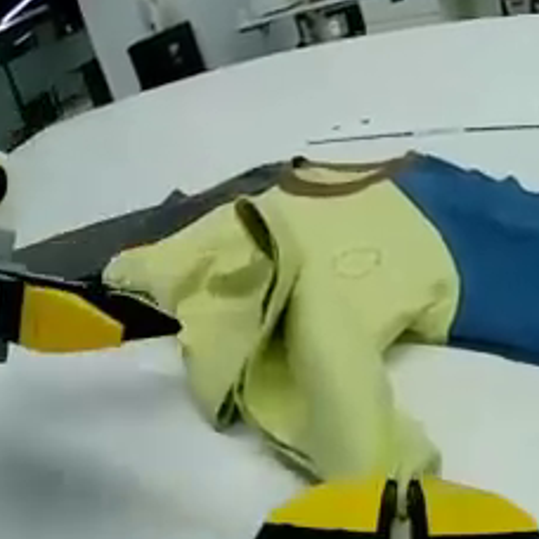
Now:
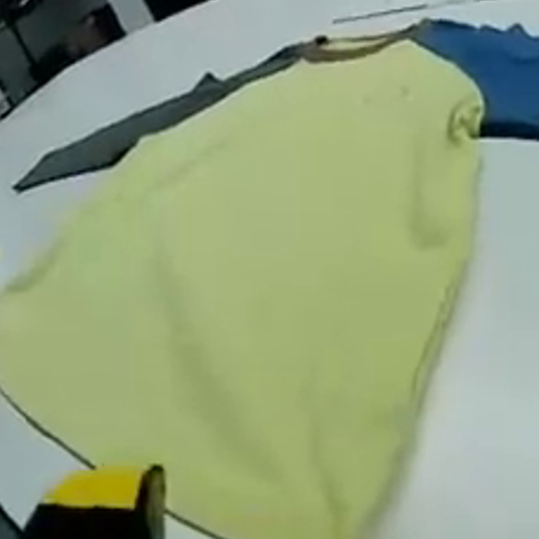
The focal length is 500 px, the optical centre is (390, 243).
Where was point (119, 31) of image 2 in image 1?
[106, 94]
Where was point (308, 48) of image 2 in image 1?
[284, 171]
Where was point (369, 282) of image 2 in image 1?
out of view
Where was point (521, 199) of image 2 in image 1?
[502, 452]
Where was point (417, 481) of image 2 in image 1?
out of view
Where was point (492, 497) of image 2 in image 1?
out of view
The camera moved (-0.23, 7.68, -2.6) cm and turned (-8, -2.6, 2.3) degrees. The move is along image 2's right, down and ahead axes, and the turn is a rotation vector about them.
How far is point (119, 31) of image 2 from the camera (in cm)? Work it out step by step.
Match in image 1: (106, 94)
Lens distortion: too large to triangulate
Estimated depth ≈ 282.4 cm
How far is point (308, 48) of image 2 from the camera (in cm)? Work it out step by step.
Match in image 1: (284, 171)
Lens distortion: too large to triangulate
Estimated depth ≈ 47.8 cm
